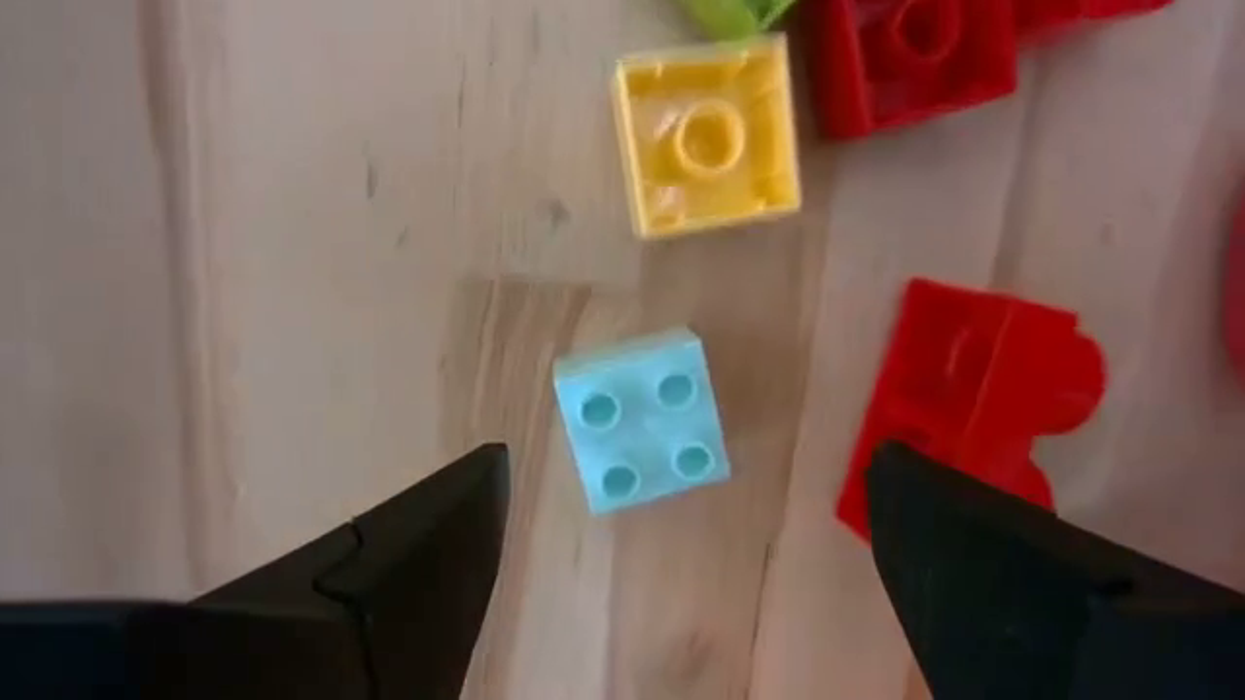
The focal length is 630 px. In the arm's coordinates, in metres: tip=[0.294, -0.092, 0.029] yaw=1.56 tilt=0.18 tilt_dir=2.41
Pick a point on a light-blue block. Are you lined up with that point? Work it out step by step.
Light-blue block: pixel (642, 420)
Going straight down, the gripper lands at: (664, 425)
Error right in the picture: about -0.004 m
Error up in the picture: about 0.001 m
Picture right, in the arm's axes = (cos(yaw), sin(yaw)) = (cos(1.56), sin(1.56)) = (0.011, 1.000)
Picture up, in the arm's axes = (-sin(yaw), cos(yaw)) = (-1.000, 0.011)
Move = error right * picture right + error up * picture up = -0.004 * (0.011, 1.000) + 0.001 * (-1.000, 0.011) = (-0.001, -0.004) m
Goal = tip + move = (0.294, -0.092) + (-0.001, -0.004) = (0.293, -0.096) m
Distance to move = sqrt((-0.001)^2 + (-0.004)^2) = 0.004 m
Lined up (within 0.02 m)? 0.004 < 0.02, so yes
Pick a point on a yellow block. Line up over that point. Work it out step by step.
Yellow block: pixel (709, 135)
Going straight down, the gripper lands at: (664, 425)
Error right in the picture: about 0.008 m
Error up in the picture: about 0.057 m
Picture right, in the arm's axes = (cos(yaw), sin(yaw)) = (cos(1.56), sin(1.56)) = (0.011, 1.000)
Picture up, in the arm's axes = (-sin(yaw), cos(yaw)) = (-1.000, 0.011)
Move = error right * picture right + error up * picture up = 0.008 * (0.011, 1.000) + 0.057 * (-1.000, 0.011) = (-0.057, 0.009) m
Goal = tip + move = (0.294, -0.092) + (-0.057, 0.009) = (0.237, -0.083) m
Distance to move = sqrt((-0.057)^2 + 0.009^2) = 0.058 m
Lined up to begin with (within 0.02 m)? 0.058 >= 0.02, so no
